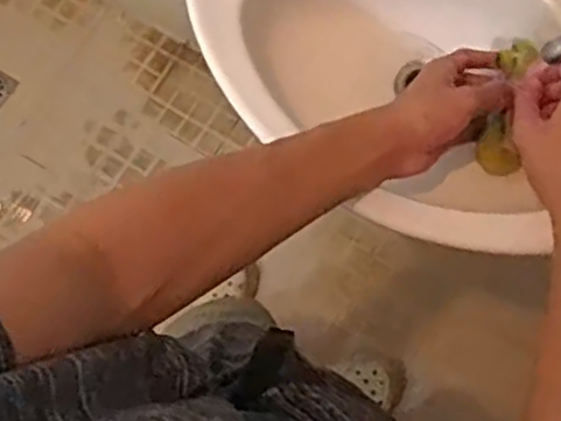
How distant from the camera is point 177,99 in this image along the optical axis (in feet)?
5.721

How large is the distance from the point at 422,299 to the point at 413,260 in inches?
3.20

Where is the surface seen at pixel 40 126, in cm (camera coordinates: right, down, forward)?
(-54.3, -19.7, 178.1)

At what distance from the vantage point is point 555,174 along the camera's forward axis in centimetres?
54.9

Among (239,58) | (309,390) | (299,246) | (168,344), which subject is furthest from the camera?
(299,246)

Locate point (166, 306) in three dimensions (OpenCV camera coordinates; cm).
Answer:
(-6.7, 5.6, 47.6)

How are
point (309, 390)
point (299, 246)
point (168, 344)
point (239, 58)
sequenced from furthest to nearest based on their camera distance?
point (299, 246) > point (239, 58) > point (309, 390) > point (168, 344)

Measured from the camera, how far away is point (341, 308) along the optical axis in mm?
1602

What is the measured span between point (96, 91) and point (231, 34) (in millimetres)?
1196

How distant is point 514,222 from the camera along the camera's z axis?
1.957 feet

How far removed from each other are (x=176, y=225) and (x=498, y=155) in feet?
1.106

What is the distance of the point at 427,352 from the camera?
1573mm

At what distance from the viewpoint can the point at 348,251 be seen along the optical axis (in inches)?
64.63

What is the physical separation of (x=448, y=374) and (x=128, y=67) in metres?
0.971

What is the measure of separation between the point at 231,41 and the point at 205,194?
0.231 meters

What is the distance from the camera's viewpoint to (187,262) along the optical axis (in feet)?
1.543

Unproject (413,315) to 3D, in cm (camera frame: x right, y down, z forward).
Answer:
(27.9, 21.4, 159.4)

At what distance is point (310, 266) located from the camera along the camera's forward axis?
164.0cm

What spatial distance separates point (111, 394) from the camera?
0.396 meters

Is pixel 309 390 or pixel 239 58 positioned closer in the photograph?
pixel 309 390

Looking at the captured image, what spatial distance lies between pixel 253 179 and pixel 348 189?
10.9cm

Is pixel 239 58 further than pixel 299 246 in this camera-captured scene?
No
